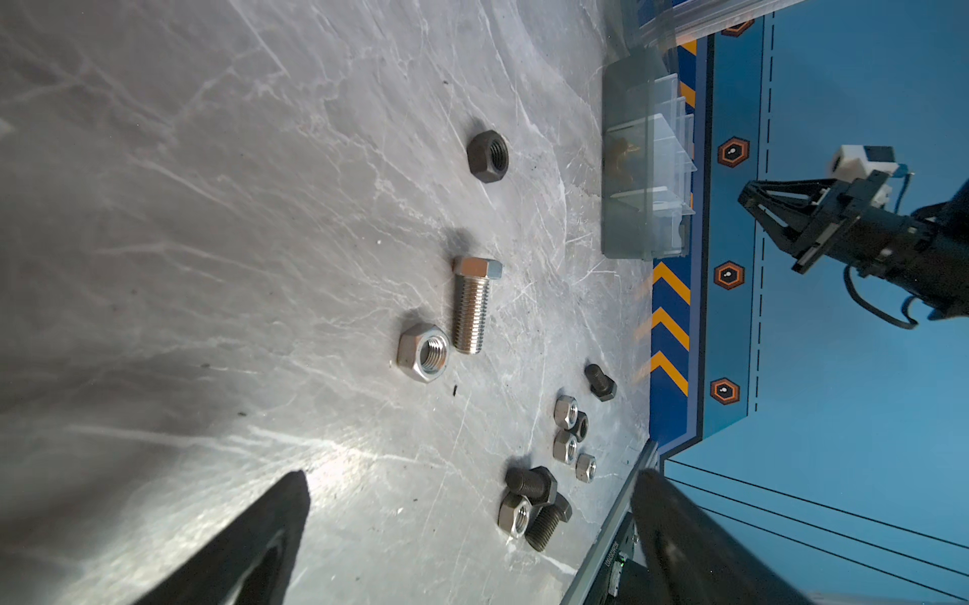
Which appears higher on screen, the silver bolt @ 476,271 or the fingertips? The silver bolt @ 476,271.
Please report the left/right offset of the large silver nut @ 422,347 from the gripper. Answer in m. Left 0.022 m.
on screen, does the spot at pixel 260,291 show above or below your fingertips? Above.
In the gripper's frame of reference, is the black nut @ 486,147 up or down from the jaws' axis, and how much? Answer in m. Up 0.072 m.
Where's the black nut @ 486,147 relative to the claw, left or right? Right.
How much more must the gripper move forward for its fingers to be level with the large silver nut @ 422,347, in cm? About 7.6 cm.
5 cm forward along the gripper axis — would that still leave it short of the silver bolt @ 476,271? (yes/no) Yes.
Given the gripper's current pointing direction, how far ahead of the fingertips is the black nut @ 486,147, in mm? About 142 mm.
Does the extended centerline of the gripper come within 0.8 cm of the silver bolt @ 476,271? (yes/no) No.
